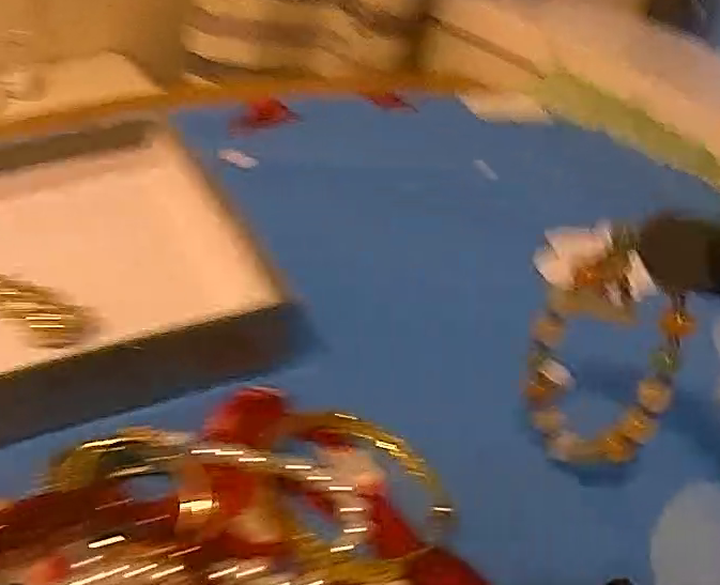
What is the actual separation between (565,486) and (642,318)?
12.7 centimetres

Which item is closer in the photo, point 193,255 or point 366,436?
point 366,436

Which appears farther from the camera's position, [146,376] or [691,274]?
[146,376]

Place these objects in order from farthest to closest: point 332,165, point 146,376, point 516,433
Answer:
1. point 332,165
2. point 516,433
3. point 146,376

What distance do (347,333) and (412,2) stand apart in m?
0.481

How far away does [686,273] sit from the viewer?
0.160 meters

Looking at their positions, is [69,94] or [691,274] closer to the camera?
[691,274]

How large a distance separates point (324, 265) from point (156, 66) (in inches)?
37.04

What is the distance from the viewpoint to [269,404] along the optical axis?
222 mm

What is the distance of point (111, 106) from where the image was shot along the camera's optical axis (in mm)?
431

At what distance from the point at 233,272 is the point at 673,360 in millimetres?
172

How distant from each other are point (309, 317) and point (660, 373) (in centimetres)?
13.8

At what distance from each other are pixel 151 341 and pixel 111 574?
0.245 ft

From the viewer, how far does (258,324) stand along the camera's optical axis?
218mm

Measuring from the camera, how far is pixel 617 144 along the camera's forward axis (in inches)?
19.38

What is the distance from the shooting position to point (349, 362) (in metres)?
0.245

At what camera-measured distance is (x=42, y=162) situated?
1.012ft

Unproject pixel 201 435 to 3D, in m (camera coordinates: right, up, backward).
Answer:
(-0.052, -0.046, -0.206)

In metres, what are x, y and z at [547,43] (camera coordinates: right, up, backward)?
(0.165, 0.225, -0.540)

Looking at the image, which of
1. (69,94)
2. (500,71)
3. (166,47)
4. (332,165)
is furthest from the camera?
(166,47)

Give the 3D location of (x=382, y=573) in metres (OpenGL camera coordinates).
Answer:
(0.007, -0.079, -0.174)

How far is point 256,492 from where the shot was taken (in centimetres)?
18.9

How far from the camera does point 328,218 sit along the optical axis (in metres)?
0.327
